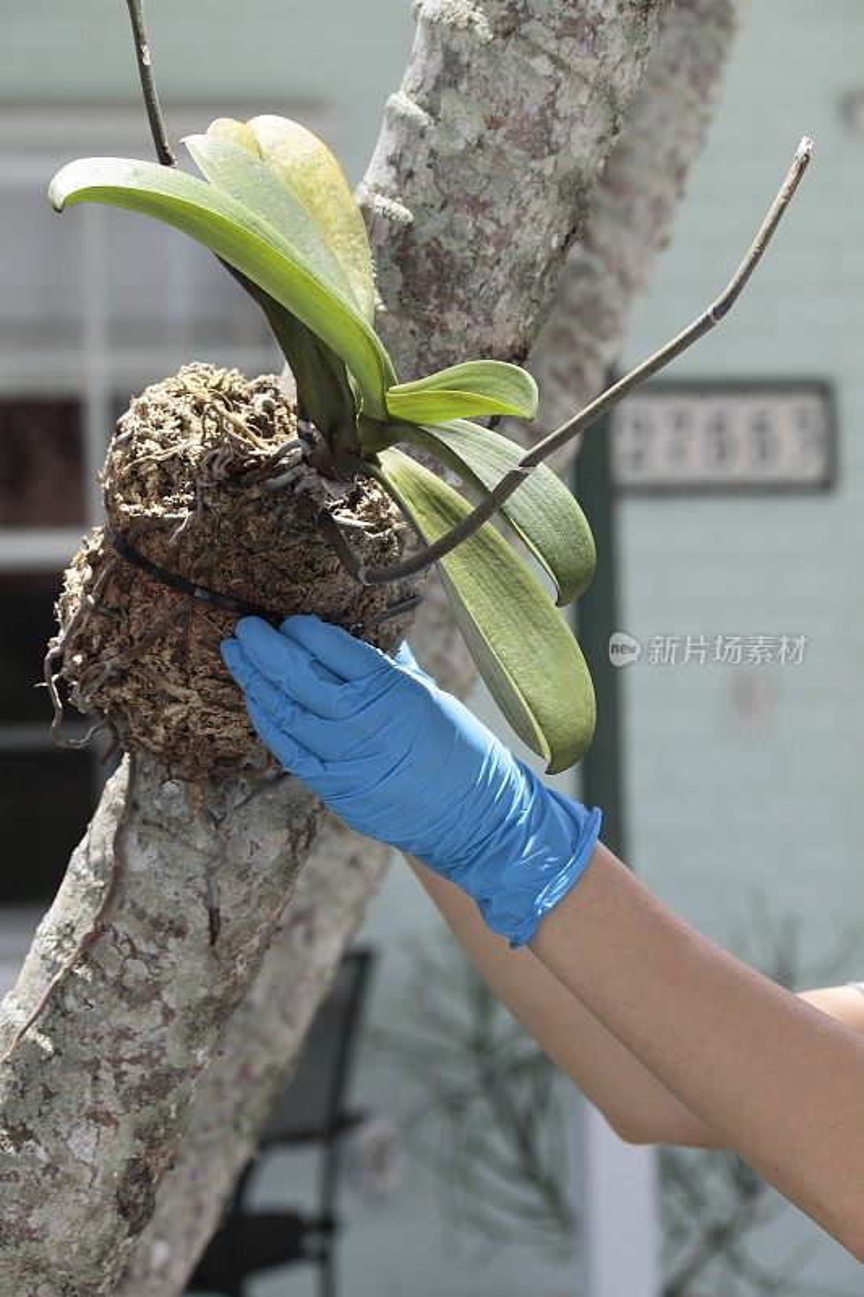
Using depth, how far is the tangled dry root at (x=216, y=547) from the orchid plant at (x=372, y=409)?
The distance is about 10.1 centimetres.
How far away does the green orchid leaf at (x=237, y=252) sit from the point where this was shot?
It's about 102.5 centimetres away.
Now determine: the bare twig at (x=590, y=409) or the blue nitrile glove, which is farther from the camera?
My answer is the blue nitrile glove.
